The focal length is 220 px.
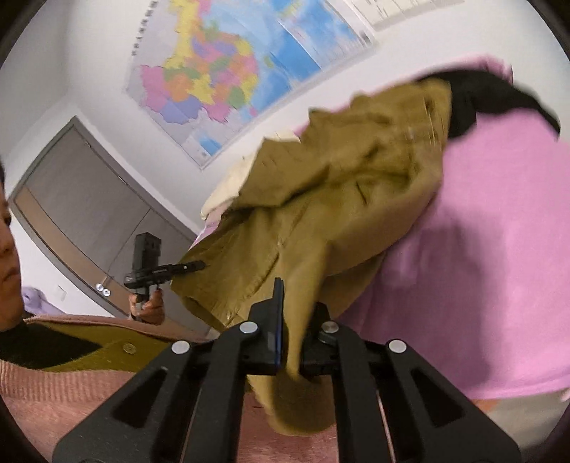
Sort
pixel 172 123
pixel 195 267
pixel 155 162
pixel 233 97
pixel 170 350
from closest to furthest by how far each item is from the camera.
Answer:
pixel 170 350 < pixel 195 267 < pixel 233 97 < pixel 172 123 < pixel 155 162

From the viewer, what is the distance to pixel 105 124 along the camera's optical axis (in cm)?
91.8

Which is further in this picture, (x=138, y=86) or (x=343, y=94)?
(x=138, y=86)

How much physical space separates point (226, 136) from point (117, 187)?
1.114 m

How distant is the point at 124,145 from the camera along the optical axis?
104.6 centimetres

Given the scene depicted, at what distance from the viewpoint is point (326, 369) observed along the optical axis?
0.221 ft

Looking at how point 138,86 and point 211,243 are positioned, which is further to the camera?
point 138,86

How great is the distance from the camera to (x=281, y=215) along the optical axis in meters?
0.341

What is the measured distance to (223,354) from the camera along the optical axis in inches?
2.55

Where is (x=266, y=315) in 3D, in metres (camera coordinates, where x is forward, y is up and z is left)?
(0.089, -0.034, 0.007)

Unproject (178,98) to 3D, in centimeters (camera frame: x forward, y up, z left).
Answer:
(60.5, 47.7, 36.1)

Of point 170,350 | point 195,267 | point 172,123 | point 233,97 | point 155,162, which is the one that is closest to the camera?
point 170,350

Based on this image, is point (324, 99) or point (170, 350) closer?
point (170, 350)

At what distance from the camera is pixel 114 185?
120.9 cm

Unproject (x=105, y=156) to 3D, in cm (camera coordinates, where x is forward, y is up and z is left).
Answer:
(112.4, 55.9, 125.3)

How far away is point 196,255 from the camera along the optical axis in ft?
1.450

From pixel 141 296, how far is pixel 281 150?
16.94 inches

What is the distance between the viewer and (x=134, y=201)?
4.379 feet

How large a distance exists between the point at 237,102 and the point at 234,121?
80 millimetres

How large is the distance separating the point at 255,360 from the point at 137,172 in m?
1.651

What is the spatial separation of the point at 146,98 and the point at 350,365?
3.321 ft

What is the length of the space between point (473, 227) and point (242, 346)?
0.206 meters

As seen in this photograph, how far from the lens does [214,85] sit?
52.0 cm
